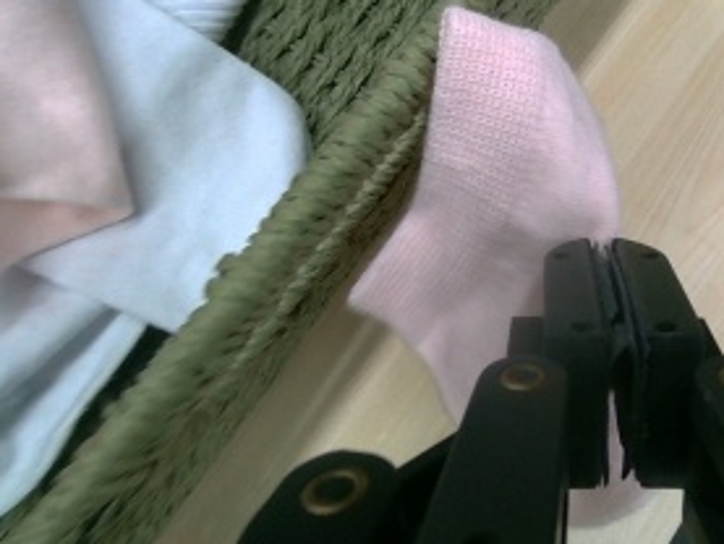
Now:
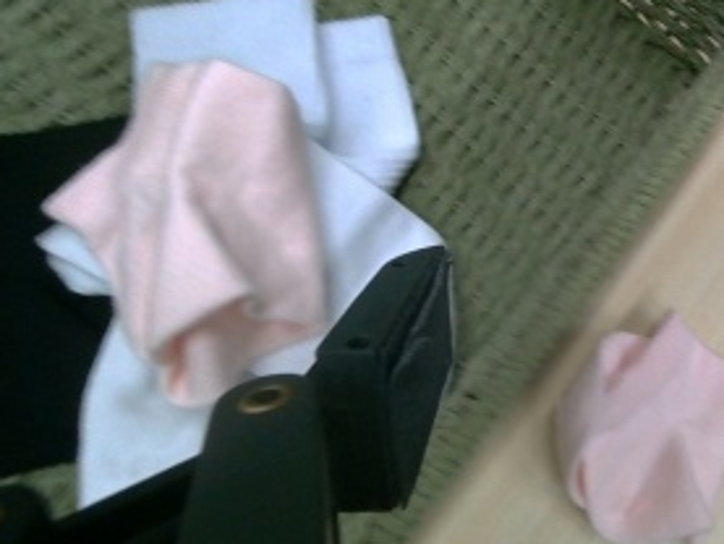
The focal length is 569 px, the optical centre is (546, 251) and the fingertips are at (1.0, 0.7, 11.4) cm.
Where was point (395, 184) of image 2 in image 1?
[222, 27]
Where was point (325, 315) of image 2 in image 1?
[127, 196]
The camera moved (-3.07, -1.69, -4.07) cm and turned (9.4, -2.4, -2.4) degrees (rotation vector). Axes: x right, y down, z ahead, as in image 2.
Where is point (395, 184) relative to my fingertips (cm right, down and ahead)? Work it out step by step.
In image 1: (222, 27)
Lens distortion: small
With the camera's turn undone = (222, 27) rotated by (-9.4, 2.4, 2.4) degrees = (275, 121)
Shift in x = 275 - 395 = -120 px
Pixels from centre = 275 - 546 = -271 px
Depth = (focal length * move right - pixels from centre * move ahead) / shift = (569 * (-3.07) - (-271) * (-4.07)) / (-120) = (-1746.83 - 1102.97) / (-120) = -2849.8 / (-120) = 23.7 cm
Right of the camera = (x - centre x) * depth / focal length = (395 - 546) * 23.7 / 569 = -6.3 cm
Down from the camera = (y - centre y) * depth / focal length = (184 - 251) * 23.7 / 569 = -2.8 cm
From the fingertips = (right, down, depth) - fingertips = (-6.3, -2.8, 23.7) - (1.0, 0.7, 11.4) = (-7.3, -3.5, 12.3) cm
Between the fingers? no
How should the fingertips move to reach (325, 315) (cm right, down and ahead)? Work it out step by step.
In image 1: (127, 196)
Lens distortion: small
With the camera's turn undone = (127, 196) rotated by (-9.4, 2.4, 2.4) degrees = (165, 273)
Shift in x = 165 - 325 = -160 px
Pixels from centre = 165 - 546 = -381 px
Depth = (focal length * move right - pixels from centre * move ahead) / shift = (569 * (-3.07) - (-381) * (-4.07)) / (-160) = (-1746.83 - 1550.67) / (-160) = -3297.5 / (-160) = 20.6 cm
Right of the camera = (x - centre x) * depth / focal length = (325 - 546) * 20.6 / 569 = -8.0 cm
Down from the camera = (y - centre y) * depth / focal length = (315 - 251) * 20.6 / 569 = 2.3 cm
From the fingertips = (right, down, depth) - fingertips = (-8.0, 2.3, 20.6) - (1.0, 0.7, 11.4) = (-9.0, 1.6, 9.2) cm
Between the fingers? no
